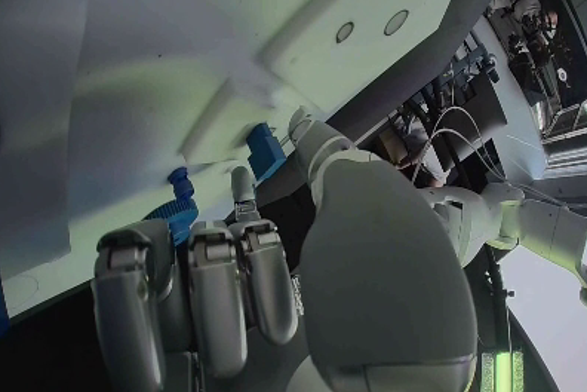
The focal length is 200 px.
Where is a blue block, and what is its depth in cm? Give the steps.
Pixel: (269, 156)
Edge pixels: (249, 158), (279, 143)
Size in pixels = sqrt((279 - 249)**2 + (158 - 143)**2) = 34 px
True size ~ 2.2 cm
Depth = focal length * true size / size in pixels = 200 * 2.2 / 34 = 12.9 cm
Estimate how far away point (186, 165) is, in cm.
12.2
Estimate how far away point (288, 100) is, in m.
0.13
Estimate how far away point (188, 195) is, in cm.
12.3
